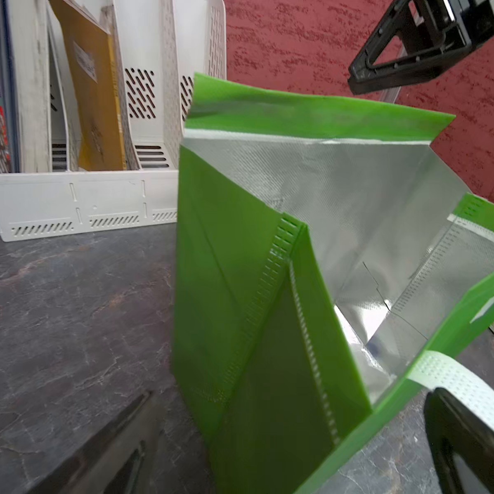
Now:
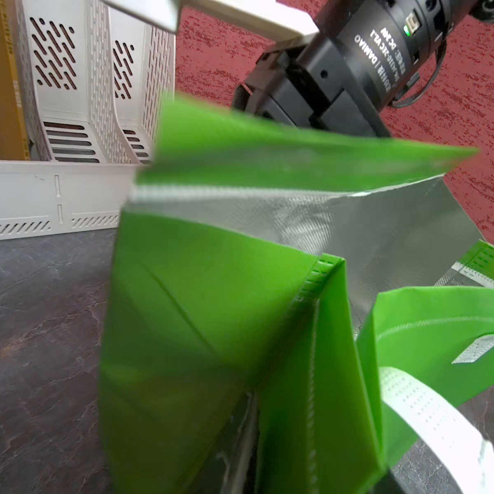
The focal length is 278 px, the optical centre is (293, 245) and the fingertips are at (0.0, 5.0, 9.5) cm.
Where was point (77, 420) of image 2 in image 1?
[157, 352]
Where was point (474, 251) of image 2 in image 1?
[463, 202]
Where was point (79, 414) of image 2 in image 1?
[157, 349]
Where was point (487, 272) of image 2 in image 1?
[477, 220]
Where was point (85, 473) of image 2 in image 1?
[162, 386]
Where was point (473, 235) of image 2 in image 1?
[461, 188]
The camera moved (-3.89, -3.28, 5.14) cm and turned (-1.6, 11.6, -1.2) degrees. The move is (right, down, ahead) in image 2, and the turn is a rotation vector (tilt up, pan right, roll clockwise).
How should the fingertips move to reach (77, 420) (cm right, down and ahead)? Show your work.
Same point in image 1: (157, 352)
Lens distortion: small
With the camera's turn undone = (157, 352) rotated by (1.6, -11.6, 1.2) degrees = (78, 353)
Disparity in y = 353 - 420 = -67 px
Pixels from centre = 353 - 245 = 108 px
Depth = (focal length * move down - pixels from centre * move ahead) / disparity = (278 * (-3.28) - 108 * 5.14) / (-67) = (-911.84 - 555.12) / (-67) = -1466.96 / (-67) = 21.9 cm
Right of the camera: about -17.1 cm
Down from the camera: about 13.0 cm
From the fingertips = (right, down, depth) - fingertips = (-17.1, 13.0, 21.9) - (0.0, 5.0, 9.5) = (-17.1, 8.0, 12.4) cm
Between the fingers? no
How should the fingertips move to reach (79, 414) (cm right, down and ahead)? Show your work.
Same point in image 1: (157, 349)
Lens distortion: small
With the camera's turn undone = (157, 349) rotated by (1.6, -11.6, 1.2) degrees = (78, 350)
Disparity in y = 350 - 414 = -64 px
Pixels from centre = 350 - 245 = 105 px
Depth = (focal length * move down - pixels from centre * move ahead) / disparity = (278 * (-3.28) - 105 * 5.14) / (-64) = (-911.84 - 539.7) / (-64) = -1451.54 / (-64) = 22.7 cm
Right of the camera: about -17.6 cm
Down from the camera: about 13.0 cm
From the fingertips = (right, down, depth) - fingertips = (-17.6, 13.0, 22.7) - (0.0, 5.0, 9.5) = (-17.6, 8.0, 13.2) cm
Between the fingers? no
